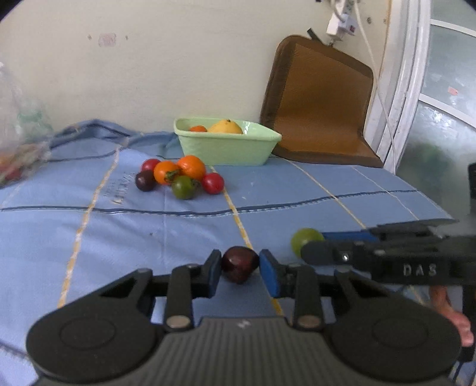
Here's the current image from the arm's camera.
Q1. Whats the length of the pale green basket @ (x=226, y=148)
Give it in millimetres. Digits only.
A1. 149

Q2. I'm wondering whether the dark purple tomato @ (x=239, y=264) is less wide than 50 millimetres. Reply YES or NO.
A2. YES

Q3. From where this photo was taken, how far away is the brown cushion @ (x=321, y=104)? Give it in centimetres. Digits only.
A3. 50

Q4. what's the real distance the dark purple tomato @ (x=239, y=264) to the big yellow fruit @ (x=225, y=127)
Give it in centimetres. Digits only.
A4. 27

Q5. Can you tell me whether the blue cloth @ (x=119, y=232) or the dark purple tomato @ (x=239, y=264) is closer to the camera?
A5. dark purple tomato

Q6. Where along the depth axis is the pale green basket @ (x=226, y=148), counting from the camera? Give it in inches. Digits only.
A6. 13

